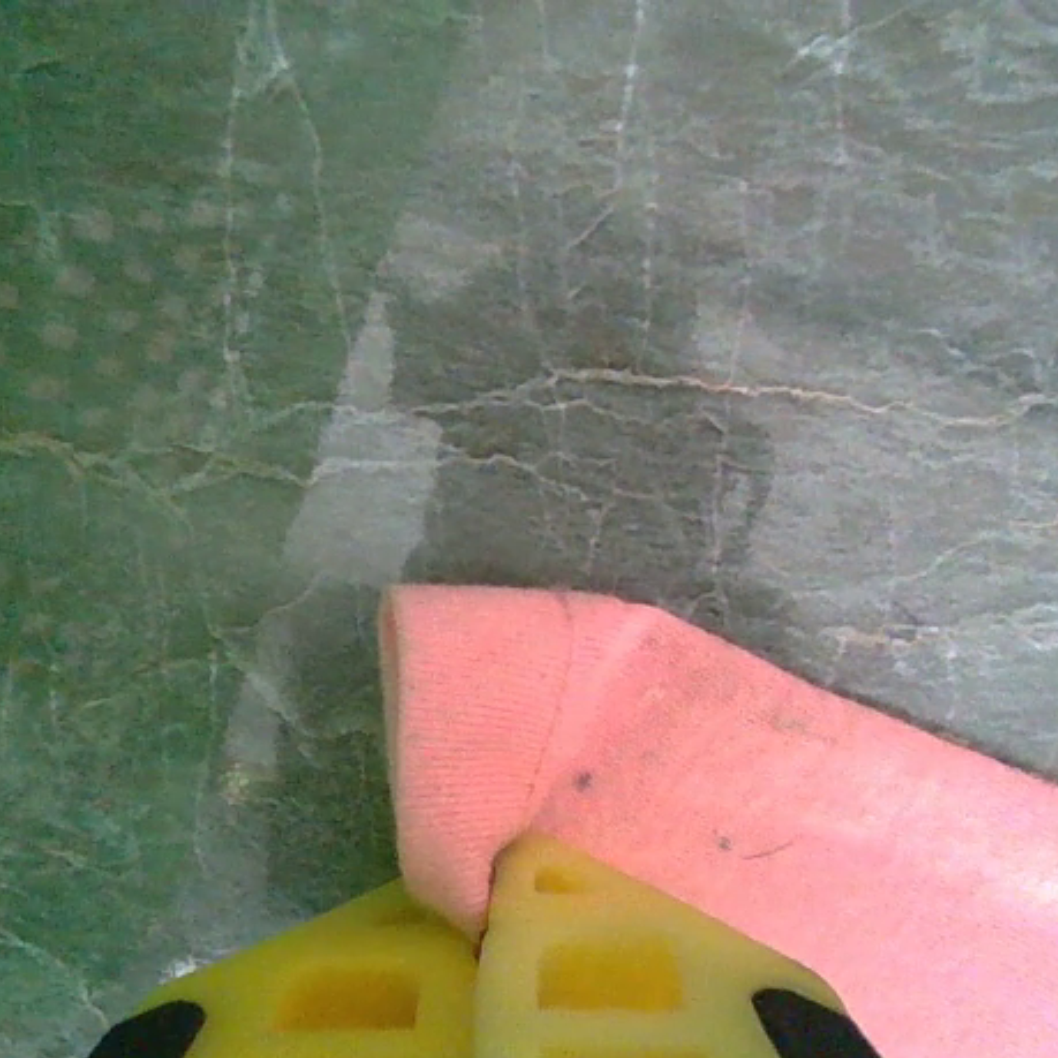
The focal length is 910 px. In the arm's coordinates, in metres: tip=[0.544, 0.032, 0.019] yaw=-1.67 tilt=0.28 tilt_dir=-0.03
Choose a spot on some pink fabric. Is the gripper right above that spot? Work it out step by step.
Pink fabric: at (1015, 934)
Spot straight below the gripper: (480, 881)
Error right in the picture ≈ 0.053 m
Error up in the picture ≈ -0.003 m
Picture right, in the arm's axes = (cos(yaw), sin(yaw)) = (cos(-1.67), sin(-1.67)) = (-0.099, -0.995)
Picture up, in the arm's axes = (-sin(yaw), cos(yaw)) = (0.995, -0.099)
Move = error right × picture right + error up × picture up = 0.053 × (-0.099, -0.995) + (-0.003) × (0.995, -0.099) = (-0.008, -0.052) m
New position = tip + move = (0.544, 0.032) + (-0.008, -0.052) = (0.536, -0.020) m
Length of the move = √((-0.008)² + (-0.052)²) = 0.053 m
Lined up (within 0.02 m)? 0.053 ≥ 0.02, so no
